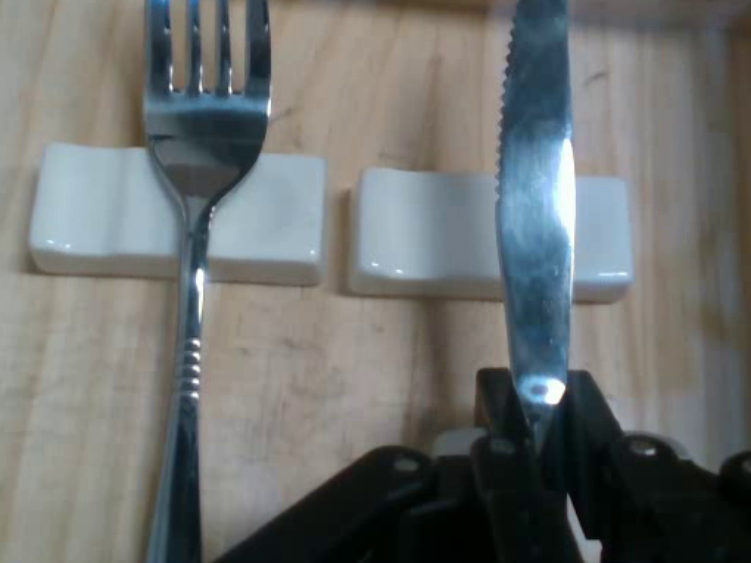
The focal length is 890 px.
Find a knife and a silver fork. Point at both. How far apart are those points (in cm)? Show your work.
Knife: pixel (536, 204), depth ≈ 17.6 cm
Silver fork: pixel (199, 145), depth ≈ 22.8 cm
Gap in the image plane ≈ 7.9 cm
Depth gap = 22.8 - 17.6 = 5.2 cm
Straight-line distance = √(gap in the image plane² + depth gap²) = √(7.9² + 5.2²) = 9.5 cm
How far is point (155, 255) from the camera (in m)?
0.225
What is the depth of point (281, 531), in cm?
12.0
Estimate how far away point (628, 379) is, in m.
0.240
